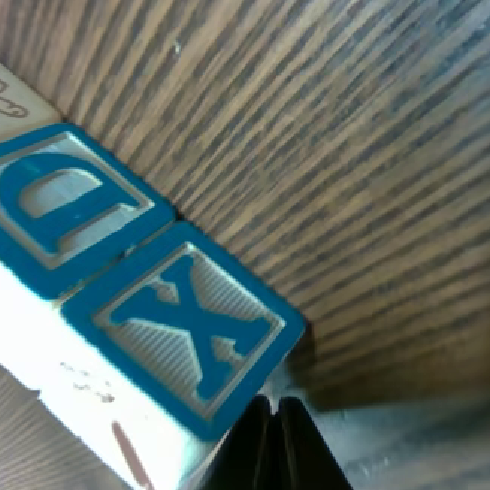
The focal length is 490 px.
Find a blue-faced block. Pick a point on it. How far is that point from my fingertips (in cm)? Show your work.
Where the fingertips would meet: at (271, 423), depth ≈ 9.5 cm
Blue-faced block: at (181, 317), depth ≈ 7.6 cm
Ahead = object depth - fingertip depth = 7.6 - 9.5 = -1.9 cm
Right of the fingertips ≈ -1.4 cm
Down from the fingertips ≈ -2.4 cm
Total distance = sqrt(ahead^2 + right^2 + down^2) = sqrt((-1.9)^2 + (-1.4)^2 + (-2.4)^2) = 3.4 cm
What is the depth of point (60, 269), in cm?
7.2
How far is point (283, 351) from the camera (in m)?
0.08
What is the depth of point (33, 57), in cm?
8.9
